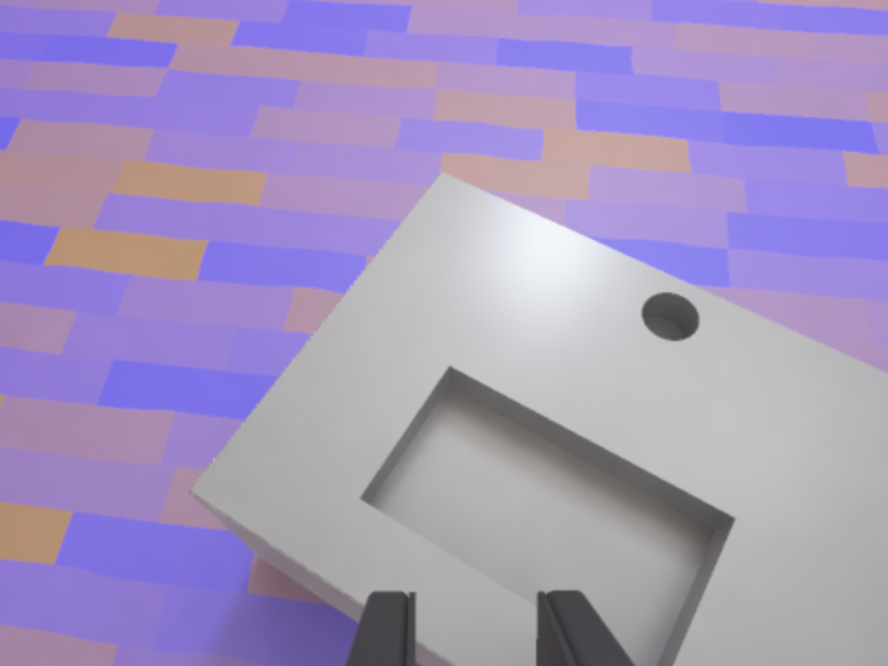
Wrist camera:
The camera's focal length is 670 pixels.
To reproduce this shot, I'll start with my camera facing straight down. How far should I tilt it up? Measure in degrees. 31°
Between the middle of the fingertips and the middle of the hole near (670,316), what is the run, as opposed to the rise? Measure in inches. 4.1 inches
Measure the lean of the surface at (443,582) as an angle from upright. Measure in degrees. 90°
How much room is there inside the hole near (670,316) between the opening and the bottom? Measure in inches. 0.5 inches
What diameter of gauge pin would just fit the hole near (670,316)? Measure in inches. 0.6 inches
